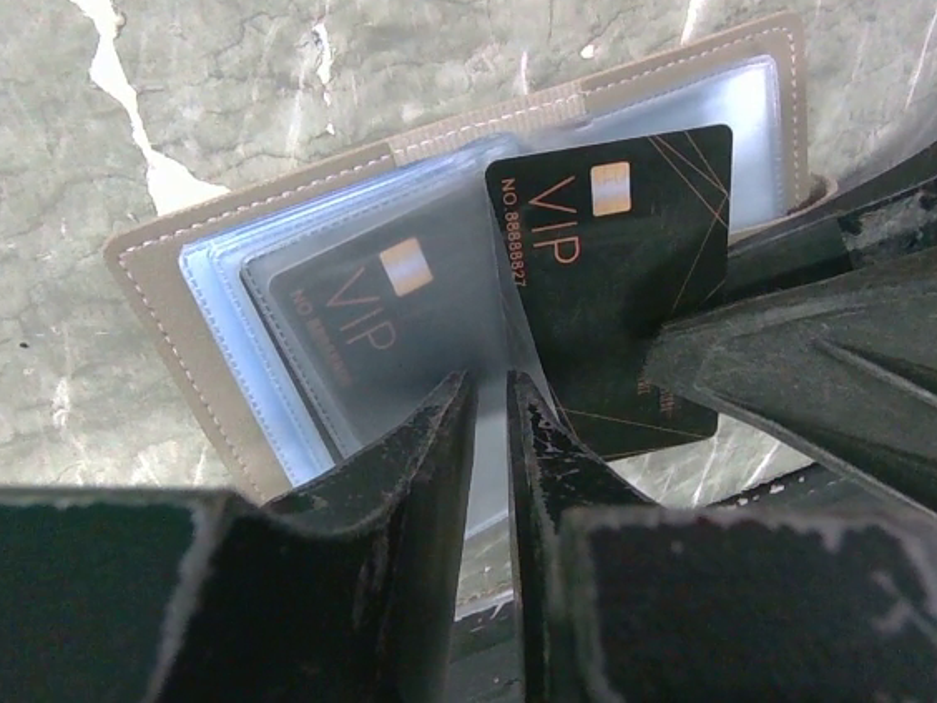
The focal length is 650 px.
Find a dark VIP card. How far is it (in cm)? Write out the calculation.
Position in the image: (617, 228)
Opposite edges: (526, 313), (723, 282)
Apparent size = sqrt((723 - 526)^2 + (313 - 282)^2) = 199 px
Actual size ≈ 4.8 cm
Distance = focal length * actual size / apparent size = 650 * 4.8 / 199 = 15.7 cm
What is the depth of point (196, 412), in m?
0.14
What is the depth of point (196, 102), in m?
0.12
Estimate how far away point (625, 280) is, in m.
0.15
